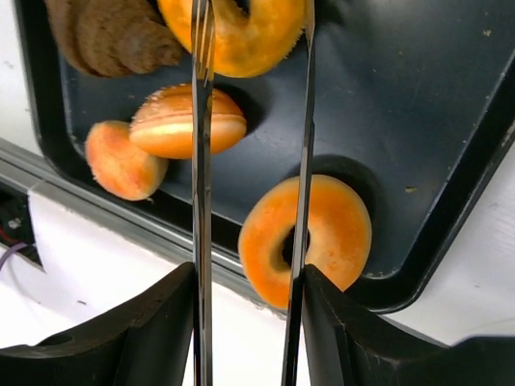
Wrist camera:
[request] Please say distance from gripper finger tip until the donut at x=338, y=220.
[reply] 101 mm
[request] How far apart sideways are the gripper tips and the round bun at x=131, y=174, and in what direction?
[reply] 96 mm left
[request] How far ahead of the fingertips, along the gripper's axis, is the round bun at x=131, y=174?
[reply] 132 mm
